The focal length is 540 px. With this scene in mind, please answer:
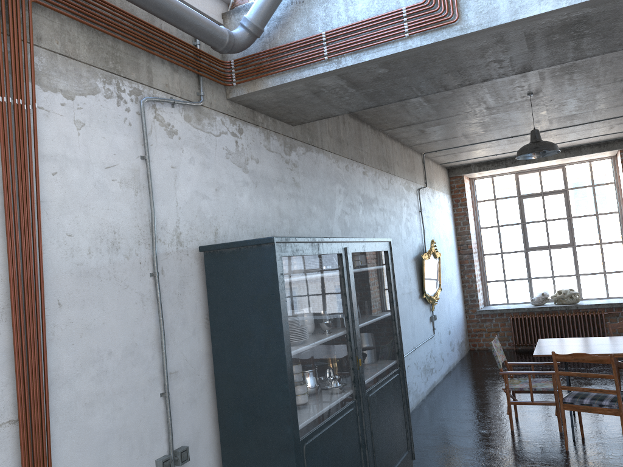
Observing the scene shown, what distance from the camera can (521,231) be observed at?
11724 mm

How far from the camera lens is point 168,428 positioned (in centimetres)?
312

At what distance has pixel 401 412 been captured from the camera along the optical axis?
5144mm

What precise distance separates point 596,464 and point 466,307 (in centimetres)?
652

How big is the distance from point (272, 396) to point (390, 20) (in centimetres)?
252

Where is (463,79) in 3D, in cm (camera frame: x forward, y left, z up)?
(423, -119, 121)

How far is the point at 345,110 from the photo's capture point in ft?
15.6

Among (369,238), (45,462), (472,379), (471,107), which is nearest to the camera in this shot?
(45,462)

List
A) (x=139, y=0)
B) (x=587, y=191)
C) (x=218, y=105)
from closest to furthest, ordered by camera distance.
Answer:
(x=139, y=0)
(x=218, y=105)
(x=587, y=191)

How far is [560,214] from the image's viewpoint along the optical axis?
37.4ft

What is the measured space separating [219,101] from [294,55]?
0.66 metres

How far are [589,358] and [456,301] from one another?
5599 mm

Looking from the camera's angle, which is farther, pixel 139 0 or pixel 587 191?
pixel 587 191

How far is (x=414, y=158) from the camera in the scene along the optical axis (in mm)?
9072

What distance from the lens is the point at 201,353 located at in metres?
3.50

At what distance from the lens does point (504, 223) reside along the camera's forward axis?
468 inches

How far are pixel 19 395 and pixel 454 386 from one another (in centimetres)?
725

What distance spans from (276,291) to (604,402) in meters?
3.78

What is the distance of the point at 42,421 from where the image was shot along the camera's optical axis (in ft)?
7.86

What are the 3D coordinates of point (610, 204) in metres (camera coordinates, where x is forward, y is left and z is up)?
(10.99, -6.09, 0.60)

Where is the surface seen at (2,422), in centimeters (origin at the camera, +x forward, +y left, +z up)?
(227, 130, -80)

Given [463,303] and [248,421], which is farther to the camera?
[463,303]

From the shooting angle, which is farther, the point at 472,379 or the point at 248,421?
the point at 472,379
